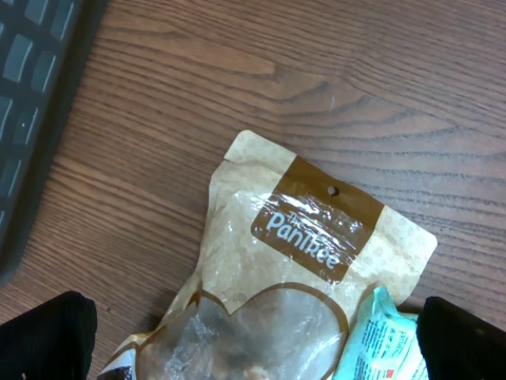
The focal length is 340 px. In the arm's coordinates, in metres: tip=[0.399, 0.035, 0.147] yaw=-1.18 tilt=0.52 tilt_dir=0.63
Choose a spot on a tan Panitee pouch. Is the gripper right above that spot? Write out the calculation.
Tan Panitee pouch: at (307, 243)
Going straight down, the gripper lands at: (277, 251)
Error right in the picture ≈ 0.019 m
Error up in the picture ≈ 0.005 m
Picture right, in the arm's axes = (cos(yaw), sin(yaw)) = (cos(-1.18), sin(-1.18)) = (0.381, -0.925)
Picture up, in the arm's axes = (-sin(yaw), cos(yaw)) = (0.925, 0.381)
Move = error right · picture right + error up · picture up = 0.019 · (0.381, -0.925) + 0.005 · (0.925, 0.381) = (0.012, -0.016) m
New position = tip + move = (0.399, 0.035) + (0.012, -0.016) = (0.411, 0.019) m
Length of the move = √(0.012² + (-0.016)²) = 0.02000 m
Lined up (within 0.02 m)? 0.02000 ≥ 0.02, so no
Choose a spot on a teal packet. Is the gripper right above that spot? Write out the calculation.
Teal packet: at (382, 355)
Going straight down, the gripper lands at: (277, 251)
Error right in the picture ≈ 0.064 m
Error up in the picture ≈ -0.060 m
Picture right, in the arm's axes = (cos(yaw), sin(yaw)) = (cos(-1.18), sin(-1.18)) = (0.381, -0.925)
Picture up, in the arm's axes = (-sin(yaw), cos(yaw)) = (0.925, 0.381)
Move = error right · picture right + error up · picture up = 0.064 · (0.381, -0.925) + (-0.060) · (0.925, 0.381) = (-0.031, -0.082) m
New position = tip + move = (0.399, 0.035) + (-0.031, -0.082) = (0.368, -0.047) m
Length of the move = √((-0.031)² + (-0.082)²) = 0.088 m
Lined up (within 0.02 m)? 0.088 ≥ 0.02, so no
